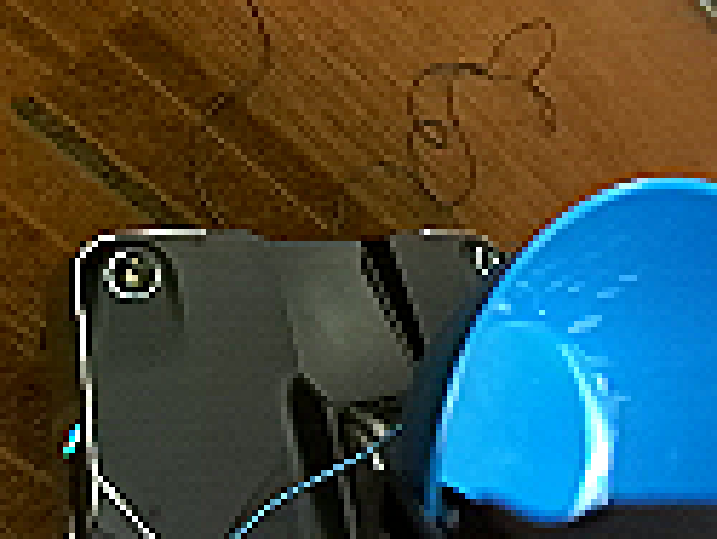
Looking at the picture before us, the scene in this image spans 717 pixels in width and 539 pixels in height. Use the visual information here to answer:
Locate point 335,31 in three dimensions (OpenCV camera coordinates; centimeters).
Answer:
(-5.7, -57.6, 125.8)

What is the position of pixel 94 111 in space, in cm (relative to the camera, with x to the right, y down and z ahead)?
(-45.0, -27.0, 85.5)

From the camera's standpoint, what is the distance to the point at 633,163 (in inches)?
72.59

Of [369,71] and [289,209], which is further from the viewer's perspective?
[369,71]

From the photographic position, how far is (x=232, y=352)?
1.755ft

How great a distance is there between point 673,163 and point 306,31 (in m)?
1.50

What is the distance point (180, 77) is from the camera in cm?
97.5

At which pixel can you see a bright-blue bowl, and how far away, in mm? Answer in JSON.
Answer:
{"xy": [639, 358], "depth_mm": 203}

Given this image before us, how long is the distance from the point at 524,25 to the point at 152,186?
1.43 m

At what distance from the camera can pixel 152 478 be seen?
44.8 centimetres

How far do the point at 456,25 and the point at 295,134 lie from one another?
0.76 meters

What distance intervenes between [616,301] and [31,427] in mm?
728

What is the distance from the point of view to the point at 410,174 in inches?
48.94

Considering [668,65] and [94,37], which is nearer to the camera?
[94,37]

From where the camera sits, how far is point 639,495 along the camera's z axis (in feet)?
0.64

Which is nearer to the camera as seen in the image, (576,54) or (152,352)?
(152,352)

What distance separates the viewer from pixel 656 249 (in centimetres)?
18.2

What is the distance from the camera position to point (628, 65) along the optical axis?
2.08 meters
